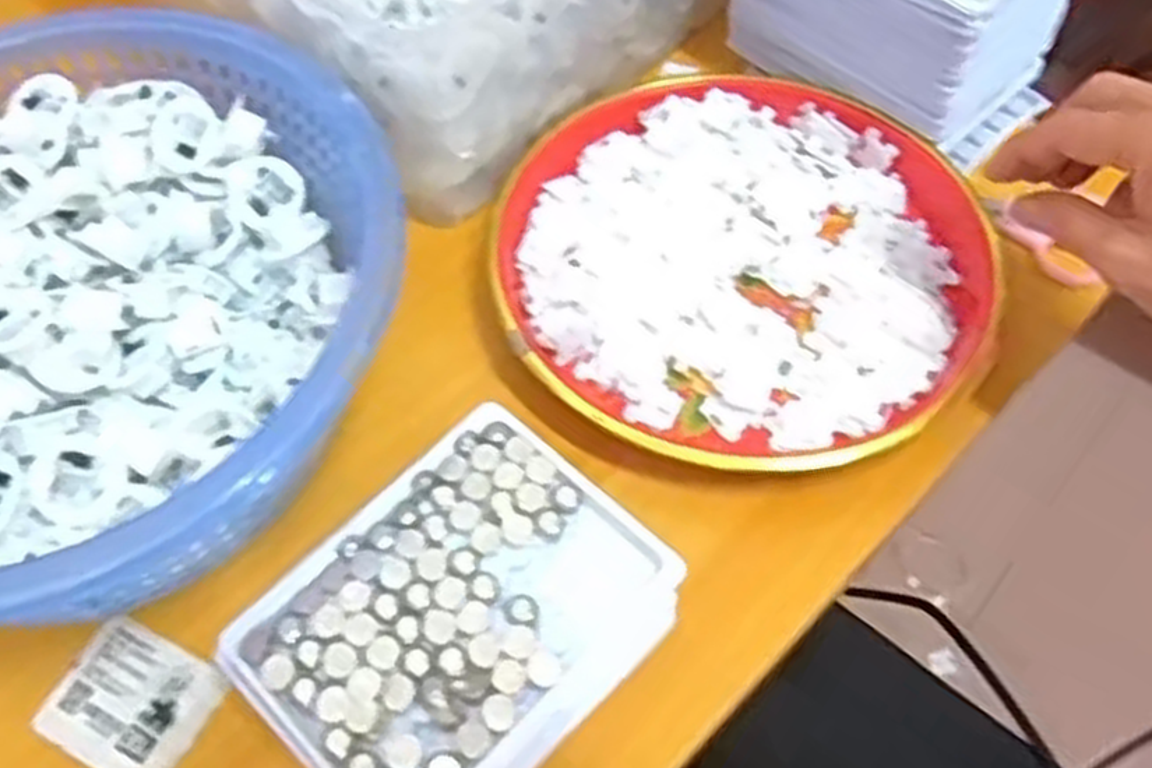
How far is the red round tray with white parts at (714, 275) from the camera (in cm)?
50.5
